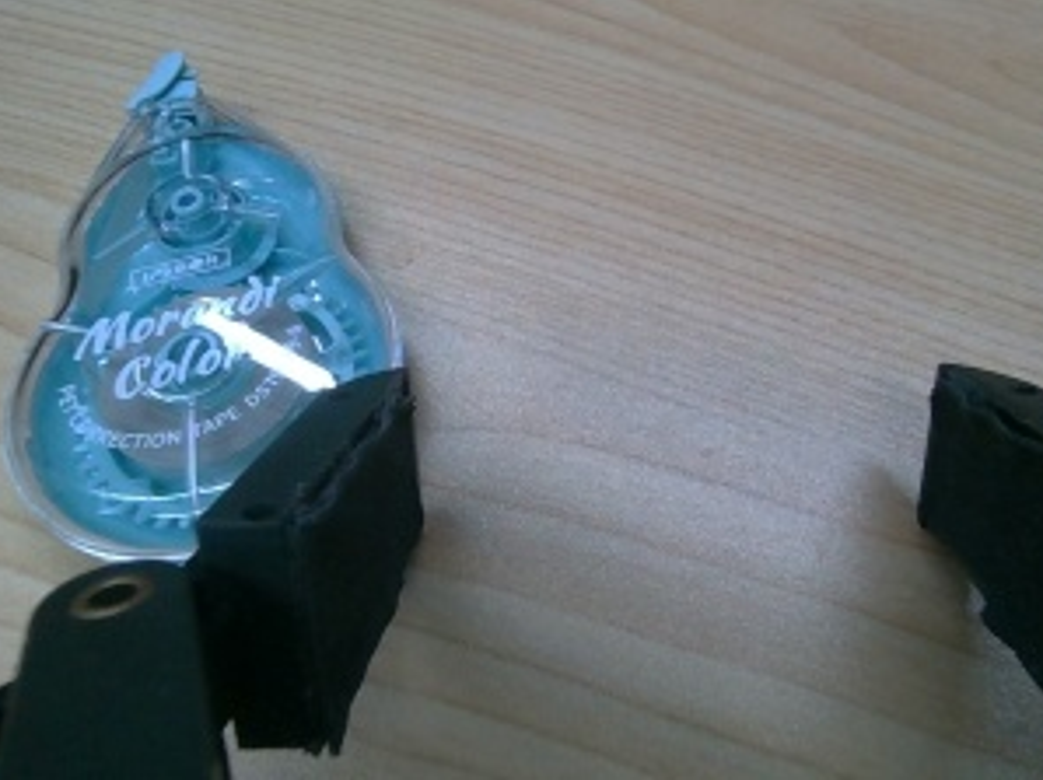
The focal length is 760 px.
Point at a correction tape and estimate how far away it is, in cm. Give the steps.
Pixel: (222, 316)
Edge pixels: (16, 477), (318, 175)
Apparent size = sqrt((318 - 16)**2 + (477 - 175)**2) = 427 px
Actual size ~ 6.1 cm
Depth = focal length * actual size / apparent size = 760 * 6.1 / 427 = 10.9 cm
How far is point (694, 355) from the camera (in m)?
0.12
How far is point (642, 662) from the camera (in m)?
0.10
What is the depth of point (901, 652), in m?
0.10
